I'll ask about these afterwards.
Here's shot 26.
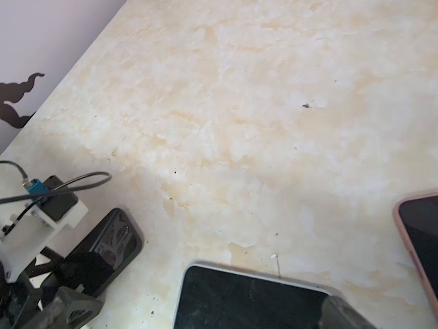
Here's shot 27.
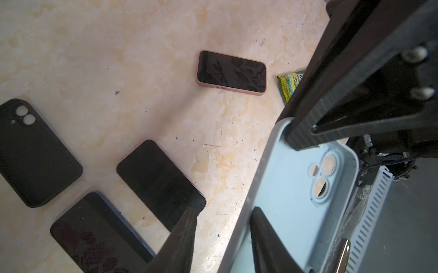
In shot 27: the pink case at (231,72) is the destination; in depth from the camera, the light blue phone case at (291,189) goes farther
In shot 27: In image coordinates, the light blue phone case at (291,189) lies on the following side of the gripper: right.
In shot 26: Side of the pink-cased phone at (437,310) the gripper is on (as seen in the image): left
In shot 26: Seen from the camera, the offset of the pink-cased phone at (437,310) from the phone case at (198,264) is 18.2 cm to the right, 0.2 cm down and 8.3 cm back.
